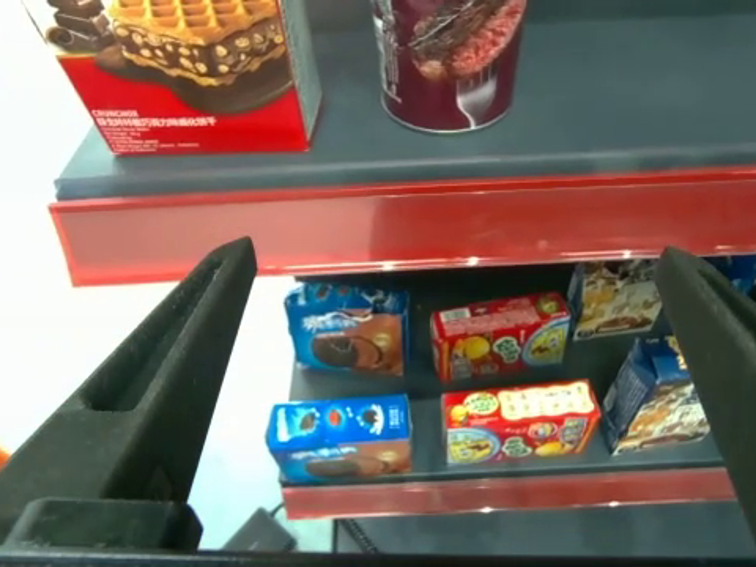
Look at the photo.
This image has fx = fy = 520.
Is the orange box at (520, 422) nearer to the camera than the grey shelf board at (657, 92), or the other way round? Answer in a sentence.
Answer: When the grey shelf board at (657, 92) and the orange box at (520, 422) are compared by distance to the camera, the closer is the grey shelf board.
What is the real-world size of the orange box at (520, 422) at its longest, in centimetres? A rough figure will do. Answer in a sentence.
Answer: In the real world, the longest dimension of the orange box at (520, 422) is about 14 centimetres.
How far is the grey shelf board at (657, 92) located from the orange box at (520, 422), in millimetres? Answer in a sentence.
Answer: A string stretched from the grey shelf board at (657, 92) to the orange box at (520, 422) would measure 314 millimetres.
